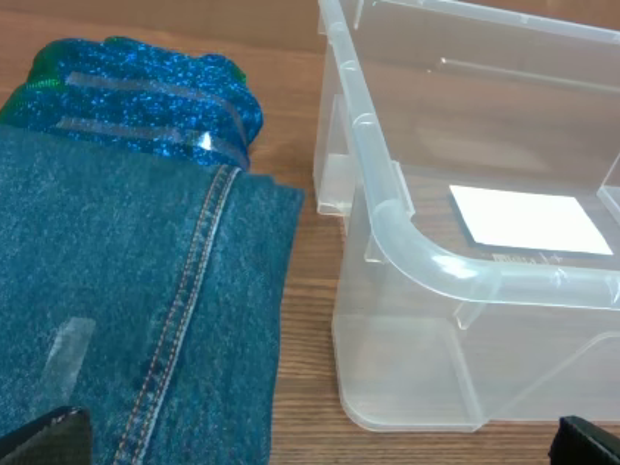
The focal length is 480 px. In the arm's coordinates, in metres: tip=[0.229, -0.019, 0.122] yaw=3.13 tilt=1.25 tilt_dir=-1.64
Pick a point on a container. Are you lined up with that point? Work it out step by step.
Container: at (485, 97)
Going straight down, the gripper lands: below the image
Offset right in the image ≈ 0.140 m
Offset up in the image ≈ 0.316 m
Image right, in the arm's axes = (cos(yaw), sin(yaw)) = (cos(3.13), sin(3.13)) = (-1.000, 0.012)
Image up, in the arm's axes = (-sin(yaw), cos(yaw)) = (-0.012, -1.000)
Move = offset right × image right + offset up × image up = 0.140 × (-1.000, 0.012) + 0.316 × (-0.012, -1.000) = (-0.144, -0.314) m
Goal = tip + move = (0.229, -0.019) + (-0.144, -0.314) = (0.085, -0.333) m
Distance to move = √((-0.144)² + (-0.314)²) = 0.345 m
Lined up (within 0.02 m)? 0.345 ≥ 0.02, so no
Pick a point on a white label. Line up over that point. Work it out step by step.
White label: at (514, 219)
Going straight down, the gripper lands: below the image
Offset right in the image ≈ 0.185 m
Offset up in the image ≈ 0.261 m
Image right, in the arm's axes = (cos(yaw), sin(yaw)) = (cos(3.13), sin(3.13)) = (-1.000, 0.012)
Image up, in the arm's axes = (-sin(yaw), cos(yaw)) = (-0.012, -1.000)
Move = offset right × image right + offset up × image up = 0.185 × (-1.000, 0.012) + 0.261 × (-0.012, -1.000) = (-0.188, -0.259) m
Goal = tip + move = (0.229, -0.019) + (-0.188, -0.259) = (0.041, -0.278) m
Distance to move = √((-0.188)² + (-0.259)²) = 0.320 m
Lined up to begin with (within 0.02 m)? 0.320 ≥ 0.02, so no
